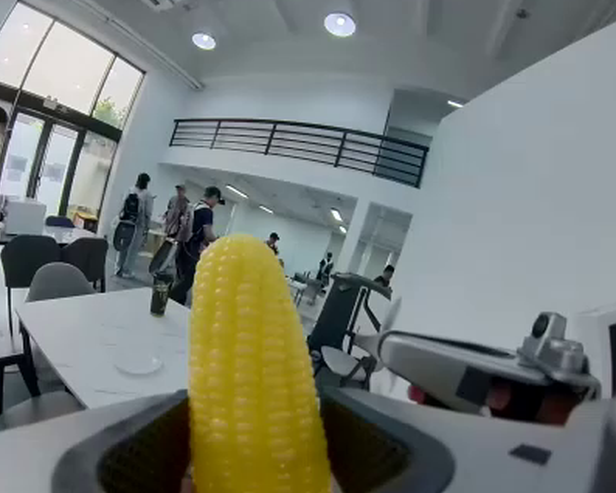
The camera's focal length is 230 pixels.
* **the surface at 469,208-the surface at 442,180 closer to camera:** the surface at 469,208
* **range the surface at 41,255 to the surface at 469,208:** 10.3 feet
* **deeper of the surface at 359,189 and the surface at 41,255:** the surface at 359,189
